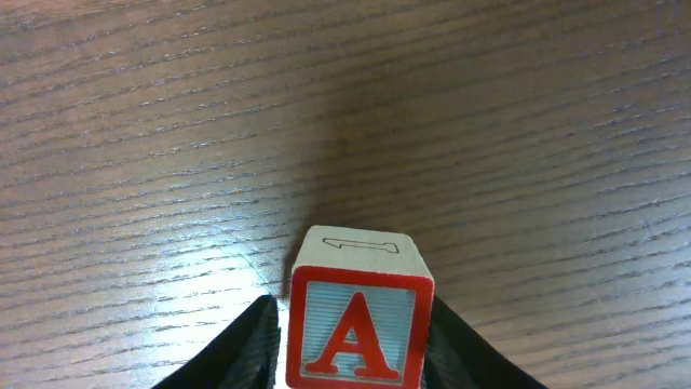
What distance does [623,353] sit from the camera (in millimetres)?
108

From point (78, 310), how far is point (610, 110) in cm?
16.8

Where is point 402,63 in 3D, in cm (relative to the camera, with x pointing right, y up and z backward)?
(1.6, 3.5, -9.5)

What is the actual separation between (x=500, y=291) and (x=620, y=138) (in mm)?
55

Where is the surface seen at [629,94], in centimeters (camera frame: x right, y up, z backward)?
(7.9, 2.7, -9.5)

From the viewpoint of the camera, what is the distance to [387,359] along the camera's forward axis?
7.6 centimetres

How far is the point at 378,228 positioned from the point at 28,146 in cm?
10.3

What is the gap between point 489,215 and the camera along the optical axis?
0.332 feet

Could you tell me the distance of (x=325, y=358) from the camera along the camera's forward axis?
0.250ft

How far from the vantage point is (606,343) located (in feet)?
0.353

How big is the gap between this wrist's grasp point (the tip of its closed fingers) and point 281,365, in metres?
0.031

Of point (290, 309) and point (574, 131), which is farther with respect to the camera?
point (574, 131)

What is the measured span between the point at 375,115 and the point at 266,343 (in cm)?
6.5

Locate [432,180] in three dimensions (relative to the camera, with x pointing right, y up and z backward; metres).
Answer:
(0.026, 0.003, -0.100)

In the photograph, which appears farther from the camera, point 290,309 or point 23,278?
point 23,278

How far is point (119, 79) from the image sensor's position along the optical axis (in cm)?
9.6

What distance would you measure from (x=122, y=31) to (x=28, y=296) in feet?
0.281

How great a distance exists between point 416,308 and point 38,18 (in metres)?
0.123

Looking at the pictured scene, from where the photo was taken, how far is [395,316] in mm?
74

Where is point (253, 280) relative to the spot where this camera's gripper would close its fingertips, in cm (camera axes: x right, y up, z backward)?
(-2.7, 0.8, -1.1)

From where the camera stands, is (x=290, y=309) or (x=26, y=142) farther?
(x=26, y=142)

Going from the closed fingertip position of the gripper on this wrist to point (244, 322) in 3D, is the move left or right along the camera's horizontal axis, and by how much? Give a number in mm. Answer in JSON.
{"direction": "left", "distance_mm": 21}

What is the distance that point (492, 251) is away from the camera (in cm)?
10.3

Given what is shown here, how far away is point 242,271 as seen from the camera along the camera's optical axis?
0.105m

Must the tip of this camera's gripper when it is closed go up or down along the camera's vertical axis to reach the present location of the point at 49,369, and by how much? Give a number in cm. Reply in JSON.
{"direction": "down", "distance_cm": 2.2}
